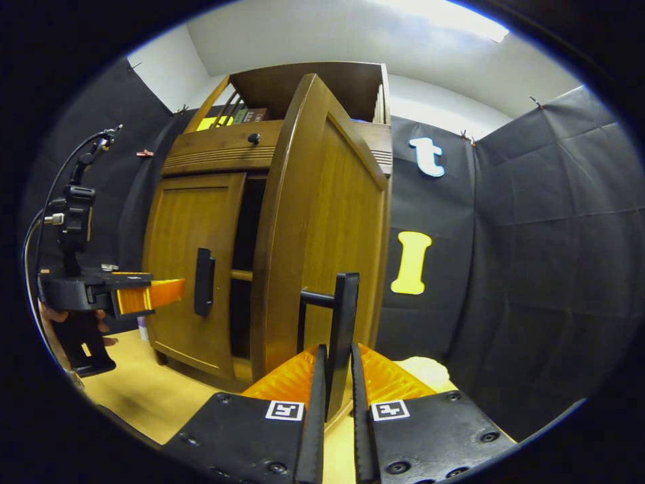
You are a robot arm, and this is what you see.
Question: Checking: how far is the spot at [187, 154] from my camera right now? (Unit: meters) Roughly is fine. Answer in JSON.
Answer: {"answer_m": 0.43}

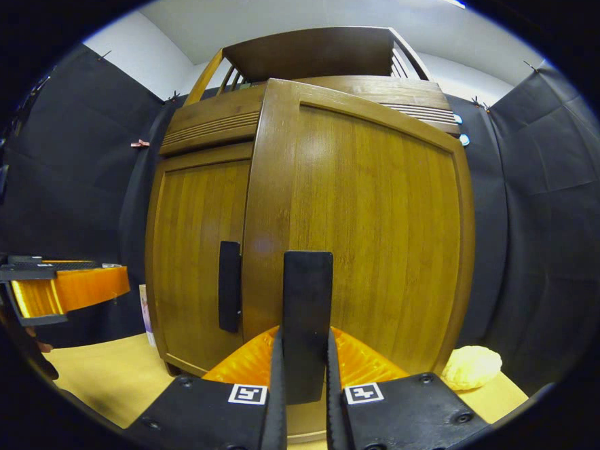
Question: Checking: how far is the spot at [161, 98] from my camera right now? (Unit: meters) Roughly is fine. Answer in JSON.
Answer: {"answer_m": 0.92}

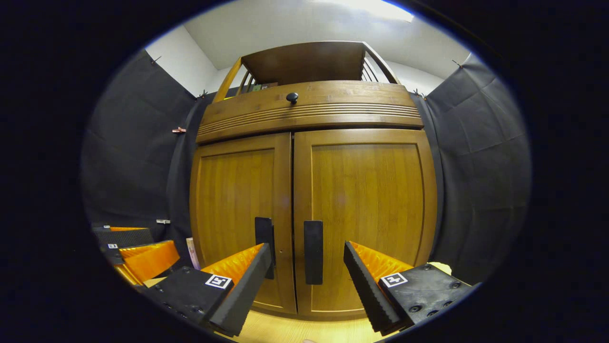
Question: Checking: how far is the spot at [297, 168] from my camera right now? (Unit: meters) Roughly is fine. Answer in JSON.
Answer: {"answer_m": 0.28}

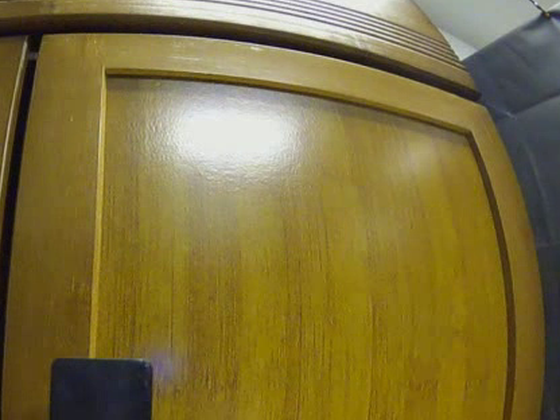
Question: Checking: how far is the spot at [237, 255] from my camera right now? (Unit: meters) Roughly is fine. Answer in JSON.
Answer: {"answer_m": 0.17}

